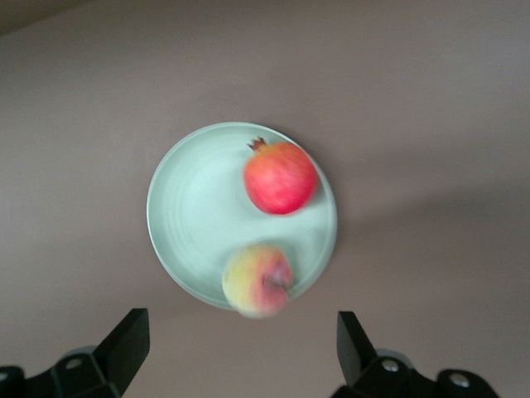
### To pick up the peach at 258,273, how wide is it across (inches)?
3.1

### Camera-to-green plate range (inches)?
16.2

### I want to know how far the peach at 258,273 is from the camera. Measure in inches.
14.6

